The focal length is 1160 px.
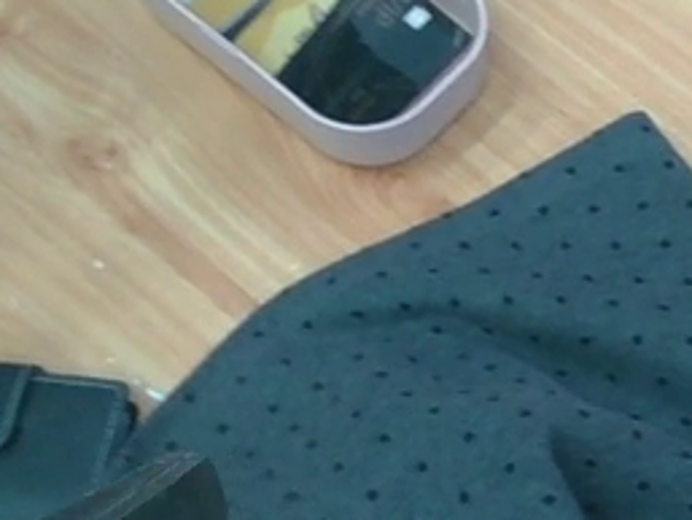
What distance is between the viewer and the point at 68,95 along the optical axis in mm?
609

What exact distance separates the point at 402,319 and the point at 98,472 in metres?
0.141

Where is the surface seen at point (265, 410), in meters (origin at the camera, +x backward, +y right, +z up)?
(-0.522, -0.033, -0.066)

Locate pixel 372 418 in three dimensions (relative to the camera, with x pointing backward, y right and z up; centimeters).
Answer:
(-47.2, 1.2, -6.4)

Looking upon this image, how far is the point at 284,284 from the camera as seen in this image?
1.810 feet

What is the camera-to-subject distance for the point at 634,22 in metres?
0.583

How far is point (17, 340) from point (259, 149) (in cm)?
13.9

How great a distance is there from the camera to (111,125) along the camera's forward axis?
23.55 inches

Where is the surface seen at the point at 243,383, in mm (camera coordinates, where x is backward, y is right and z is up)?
(-532, -43, -55)

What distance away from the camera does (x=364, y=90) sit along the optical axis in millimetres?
571

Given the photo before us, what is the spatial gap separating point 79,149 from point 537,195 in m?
0.220

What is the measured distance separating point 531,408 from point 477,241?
0.120 m

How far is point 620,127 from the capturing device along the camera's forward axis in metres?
0.540

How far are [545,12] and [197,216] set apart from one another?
0.657 ft

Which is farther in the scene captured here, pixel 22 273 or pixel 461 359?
pixel 22 273

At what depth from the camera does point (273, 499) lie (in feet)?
1.586

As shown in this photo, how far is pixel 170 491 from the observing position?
0.139 metres

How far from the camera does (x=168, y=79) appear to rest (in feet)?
1.983

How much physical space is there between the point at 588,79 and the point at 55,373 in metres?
0.282

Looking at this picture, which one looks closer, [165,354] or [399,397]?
[399,397]
